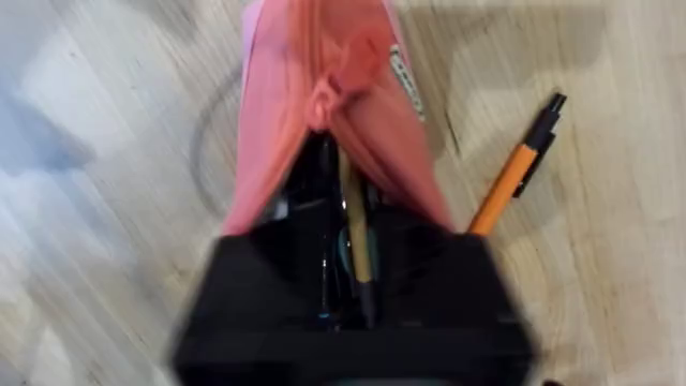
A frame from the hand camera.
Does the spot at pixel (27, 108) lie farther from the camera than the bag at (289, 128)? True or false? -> True
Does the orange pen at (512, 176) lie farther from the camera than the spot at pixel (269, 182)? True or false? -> True
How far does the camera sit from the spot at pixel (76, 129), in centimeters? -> 25 cm
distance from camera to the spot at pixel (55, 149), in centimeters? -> 25 cm
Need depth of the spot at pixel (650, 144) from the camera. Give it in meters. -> 0.23 m
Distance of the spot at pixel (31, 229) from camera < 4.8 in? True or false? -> False
